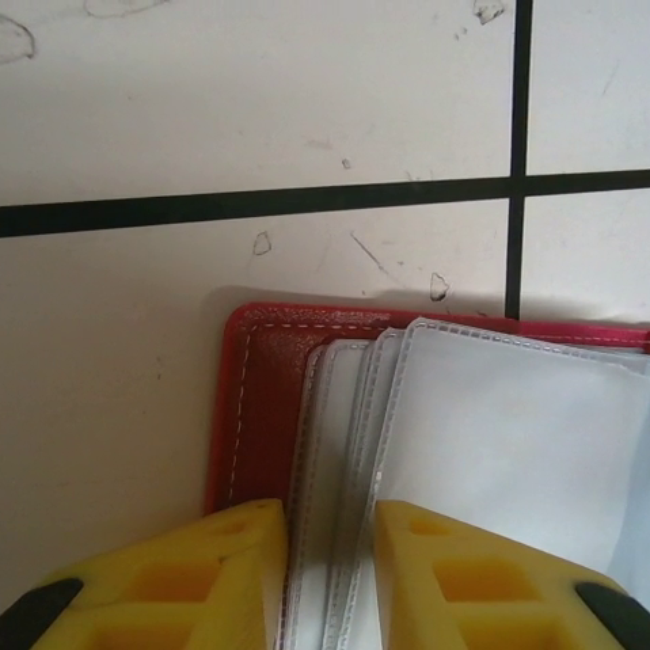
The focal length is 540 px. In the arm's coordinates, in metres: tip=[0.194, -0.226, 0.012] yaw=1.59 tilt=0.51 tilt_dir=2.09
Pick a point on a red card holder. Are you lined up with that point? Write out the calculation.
Red card holder: pixel (269, 342)
Spot straight below the gripper: (327, 524)
Error right in the picture ≈ -0.008 m
Error up in the picture ≈ 0.033 m
Picture right, in the arm's axes = (cos(yaw), sin(yaw)) = (cos(1.59), sin(1.59)) = (-0.019, 1.000)
Picture up, in the arm's axes = (-sin(yaw), cos(yaw)) = (-1.000, -0.019)
Move = error right × picture right + error up × picture up = -0.008 × (-0.019, 1.000) + 0.033 × (-1.000, -0.019) = (-0.033, -0.009) m
Target = tip + move = (0.194, -0.226) + (-0.033, -0.009) = (0.161, -0.235) m
Distance to move = √((-0.033)² + (-0.009)²) = 0.034 m
Lined up (within 0.02 m)? 0.034 ≥ 0.02, so no
